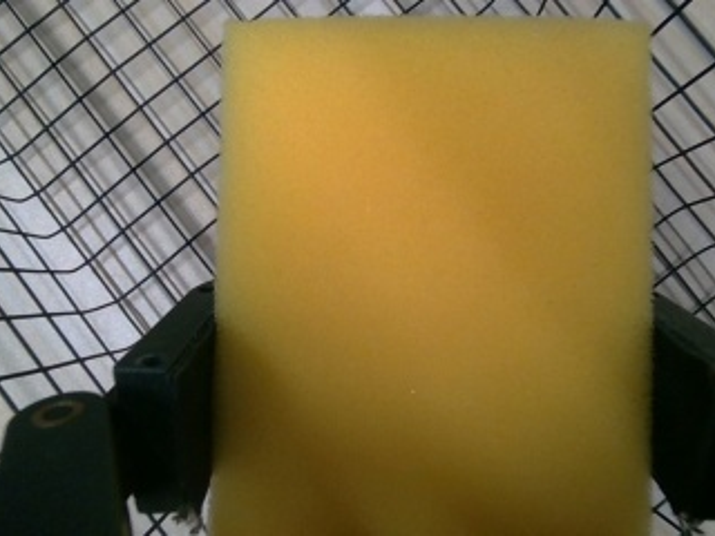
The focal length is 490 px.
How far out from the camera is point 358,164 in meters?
0.071

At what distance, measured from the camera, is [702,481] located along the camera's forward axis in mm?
64

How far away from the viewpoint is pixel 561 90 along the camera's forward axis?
0.227 feet

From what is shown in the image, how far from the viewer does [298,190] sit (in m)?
0.072

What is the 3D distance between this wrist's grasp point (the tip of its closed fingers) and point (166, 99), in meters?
0.093

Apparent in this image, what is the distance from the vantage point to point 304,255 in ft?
0.237

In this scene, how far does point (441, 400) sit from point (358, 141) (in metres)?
0.040

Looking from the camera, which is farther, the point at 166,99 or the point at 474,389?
the point at 166,99

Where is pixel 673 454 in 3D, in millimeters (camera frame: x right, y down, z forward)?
(46, 27, 69)

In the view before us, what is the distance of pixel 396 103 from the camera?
0.231 feet

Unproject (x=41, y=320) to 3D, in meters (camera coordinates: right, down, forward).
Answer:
(-0.091, 0.015, 0.142)

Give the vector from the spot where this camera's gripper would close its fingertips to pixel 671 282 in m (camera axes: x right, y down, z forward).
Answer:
(0.078, -0.002, 0.024)

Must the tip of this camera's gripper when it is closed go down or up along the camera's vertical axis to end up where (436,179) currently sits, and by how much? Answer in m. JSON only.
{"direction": "up", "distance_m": 0.019}

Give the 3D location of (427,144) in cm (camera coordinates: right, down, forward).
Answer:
(1.0, -1.8, 7.0)

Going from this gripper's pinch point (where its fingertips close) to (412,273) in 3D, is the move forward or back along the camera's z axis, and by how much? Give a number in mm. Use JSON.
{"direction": "back", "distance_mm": 41}

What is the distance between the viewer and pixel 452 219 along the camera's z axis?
0.071 meters

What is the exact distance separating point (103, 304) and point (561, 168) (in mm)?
126

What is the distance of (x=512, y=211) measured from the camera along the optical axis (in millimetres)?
71

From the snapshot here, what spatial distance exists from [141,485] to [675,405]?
7.6cm

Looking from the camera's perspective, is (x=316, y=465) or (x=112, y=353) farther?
(x=112, y=353)

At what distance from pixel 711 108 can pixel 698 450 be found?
11.5cm

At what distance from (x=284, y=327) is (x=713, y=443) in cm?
6.0

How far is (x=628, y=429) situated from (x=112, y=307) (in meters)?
0.131

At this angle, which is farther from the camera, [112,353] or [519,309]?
[112,353]

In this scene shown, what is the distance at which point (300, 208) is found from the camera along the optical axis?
0.072 m
